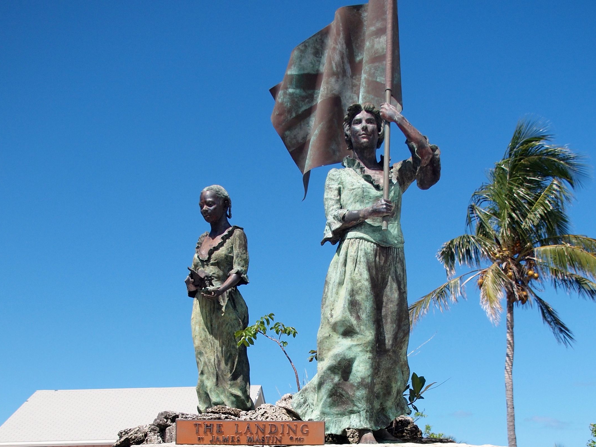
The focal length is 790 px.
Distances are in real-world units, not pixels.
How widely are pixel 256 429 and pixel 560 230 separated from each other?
15.7 m

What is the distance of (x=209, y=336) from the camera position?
9.04 meters

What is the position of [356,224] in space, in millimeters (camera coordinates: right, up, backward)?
(498, -8, -6758)

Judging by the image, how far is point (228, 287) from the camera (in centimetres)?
875

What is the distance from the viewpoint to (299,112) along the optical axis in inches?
318

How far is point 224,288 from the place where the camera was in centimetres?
872

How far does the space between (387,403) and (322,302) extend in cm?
100

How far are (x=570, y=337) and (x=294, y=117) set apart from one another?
1380cm

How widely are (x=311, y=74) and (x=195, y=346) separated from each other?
3.36m

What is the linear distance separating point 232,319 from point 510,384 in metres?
11.7

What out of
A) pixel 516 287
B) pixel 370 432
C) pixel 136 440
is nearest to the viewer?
pixel 370 432

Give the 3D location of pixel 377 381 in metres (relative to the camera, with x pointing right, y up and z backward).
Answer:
(0.66, -1.31, -6.53)

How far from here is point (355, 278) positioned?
6556 mm

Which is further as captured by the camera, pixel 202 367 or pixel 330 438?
pixel 202 367

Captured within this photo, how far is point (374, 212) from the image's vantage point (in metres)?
6.51

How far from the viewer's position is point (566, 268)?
19.2m

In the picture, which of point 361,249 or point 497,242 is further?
point 497,242

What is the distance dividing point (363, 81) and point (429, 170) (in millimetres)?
1289

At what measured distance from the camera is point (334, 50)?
7983 millimetres

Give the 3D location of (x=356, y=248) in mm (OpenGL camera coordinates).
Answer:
(497, -208, -6653)

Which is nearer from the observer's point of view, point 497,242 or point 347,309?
point 347,309

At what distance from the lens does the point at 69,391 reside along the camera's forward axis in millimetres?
24337

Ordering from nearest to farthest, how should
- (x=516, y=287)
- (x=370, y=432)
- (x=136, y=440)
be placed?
(x=370, y=432) < (x=136, y=440) < (x=516, y=287)
